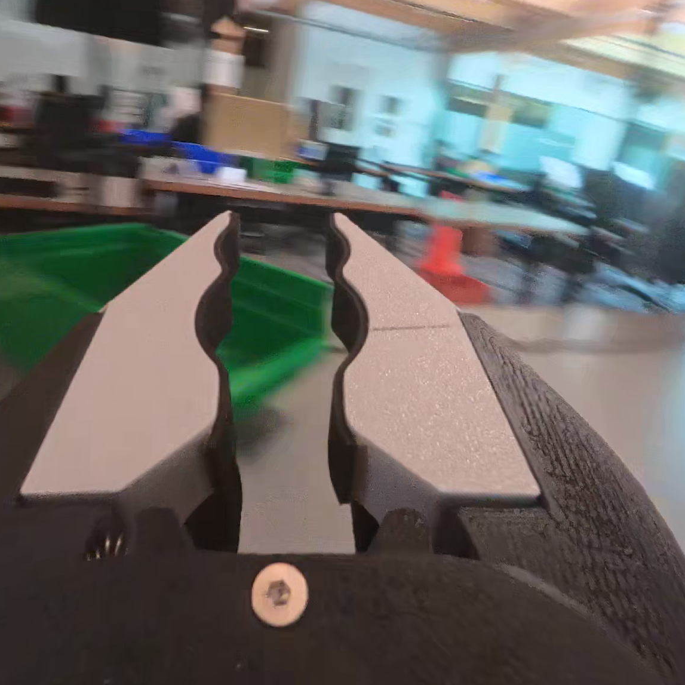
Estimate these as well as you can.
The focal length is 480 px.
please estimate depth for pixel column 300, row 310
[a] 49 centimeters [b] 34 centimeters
a
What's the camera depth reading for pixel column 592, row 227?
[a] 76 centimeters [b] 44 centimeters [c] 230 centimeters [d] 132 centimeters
d
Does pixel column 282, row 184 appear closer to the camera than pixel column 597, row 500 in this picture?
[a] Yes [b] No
b
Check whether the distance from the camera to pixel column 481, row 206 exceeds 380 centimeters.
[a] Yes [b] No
b
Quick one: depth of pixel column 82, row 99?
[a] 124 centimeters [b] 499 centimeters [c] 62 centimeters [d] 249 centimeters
d
